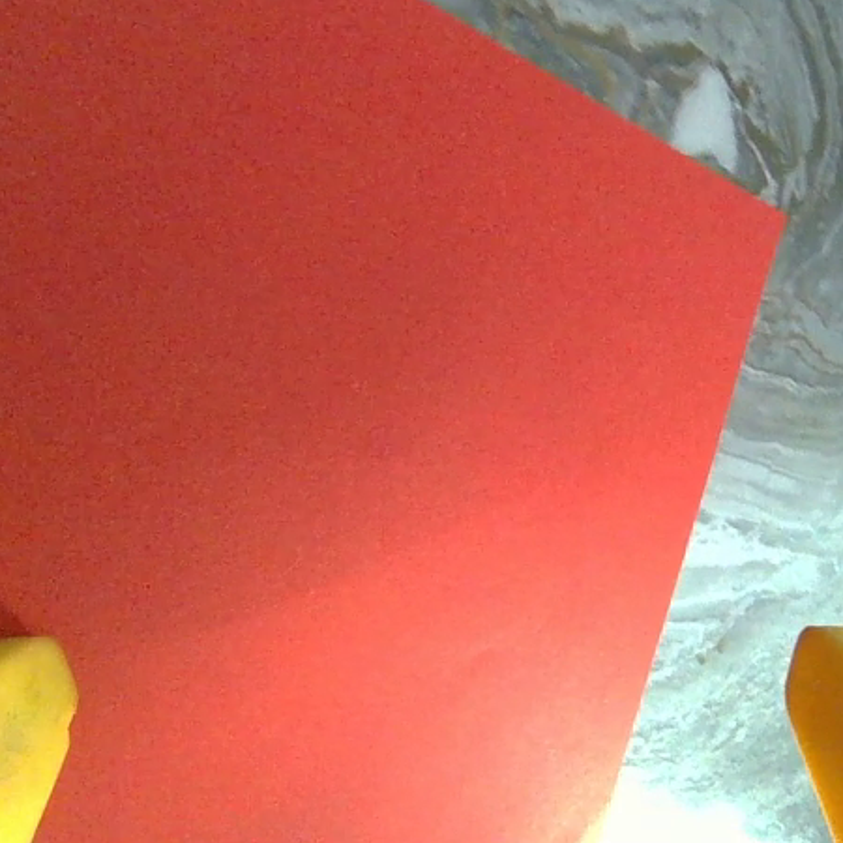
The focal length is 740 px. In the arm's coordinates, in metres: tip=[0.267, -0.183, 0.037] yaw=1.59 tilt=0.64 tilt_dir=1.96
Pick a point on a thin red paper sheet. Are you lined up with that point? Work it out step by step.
Thin red paper sheet: at (274, 353)
Going straight down, the gripper lands at: (324, 591)
Error right in the picture ~ -0.005 m
Error up in the picture ~ 0.037 m
Picture right, in the arm's axes = (cos(yaw), sin(yaw)) = (cos(1.59), sin(1.59)) = (-0.019, 1.000)
Picture up, in the arm's axes = (-sin(yaw), cos(yaw)) = (-1.000, -0.019)
Move = error right * picture right + error up * picture up = -0.005 * (-0.019, 1.000) + 0.037 * (-1.000, -0.019) = (-0.037, -0.006) m
Goal = tip + move = (0.267, -0.183) + (-0.037, -0.006) = (0.230, -0.189) m
Distance to move = sqrt((-0.037)**2 + (-0.006)**2) = 0.037 m
Lined up (within 0.02 m)? 0.037 >= 0.02, so no
